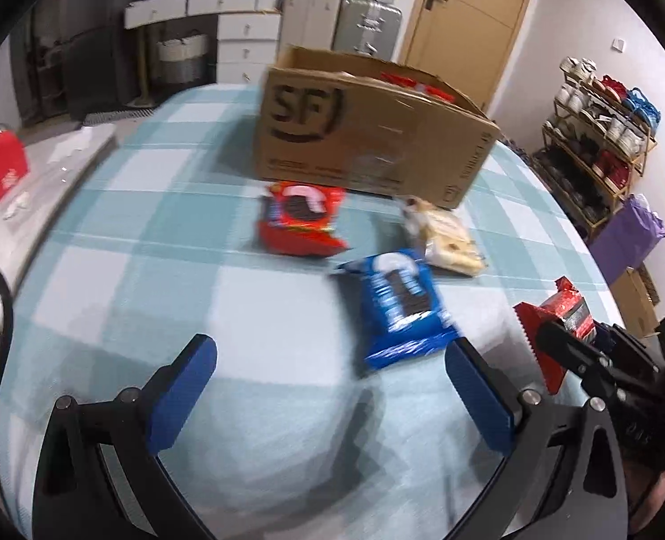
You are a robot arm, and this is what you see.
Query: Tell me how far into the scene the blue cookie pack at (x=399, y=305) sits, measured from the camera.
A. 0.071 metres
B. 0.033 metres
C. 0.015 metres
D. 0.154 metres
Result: D
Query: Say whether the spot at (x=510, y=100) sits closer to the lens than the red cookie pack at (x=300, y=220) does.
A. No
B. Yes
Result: A
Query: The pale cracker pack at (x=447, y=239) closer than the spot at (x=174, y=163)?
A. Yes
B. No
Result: A
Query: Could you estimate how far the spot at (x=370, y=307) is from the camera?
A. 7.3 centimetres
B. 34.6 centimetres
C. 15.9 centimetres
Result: C
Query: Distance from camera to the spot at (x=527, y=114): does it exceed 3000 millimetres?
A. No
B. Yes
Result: A
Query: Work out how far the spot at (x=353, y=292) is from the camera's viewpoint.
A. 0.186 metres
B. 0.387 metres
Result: A
